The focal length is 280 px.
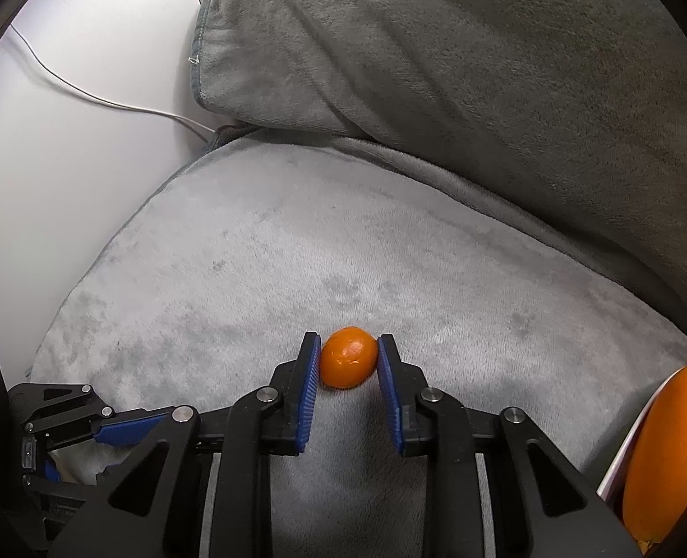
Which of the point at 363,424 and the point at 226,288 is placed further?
the point at 226,288

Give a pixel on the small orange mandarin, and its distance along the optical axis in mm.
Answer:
(348, 357), 112 mm

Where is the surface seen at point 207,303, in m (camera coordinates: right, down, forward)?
(-0.085, 0.016, 0.160)

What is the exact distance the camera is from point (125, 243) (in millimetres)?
221

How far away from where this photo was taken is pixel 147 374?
13.8cm

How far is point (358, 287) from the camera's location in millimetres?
146

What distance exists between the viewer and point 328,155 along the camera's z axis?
0.718 ft

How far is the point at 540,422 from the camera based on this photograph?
0.293ft

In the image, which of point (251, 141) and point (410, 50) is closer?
point (410, 50)

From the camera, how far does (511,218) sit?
0.151 m

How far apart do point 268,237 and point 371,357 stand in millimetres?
108

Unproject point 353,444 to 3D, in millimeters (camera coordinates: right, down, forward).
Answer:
(4, 72, 105)

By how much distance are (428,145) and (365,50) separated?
0.255 feet

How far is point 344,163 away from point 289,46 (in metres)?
0.116

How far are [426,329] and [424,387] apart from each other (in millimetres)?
46

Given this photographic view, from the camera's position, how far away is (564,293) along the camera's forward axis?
0.118m

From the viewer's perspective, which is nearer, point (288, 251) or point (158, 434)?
point (158, 434)

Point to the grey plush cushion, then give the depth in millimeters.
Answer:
(253,267), 168 millimeters

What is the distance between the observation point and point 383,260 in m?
0.153
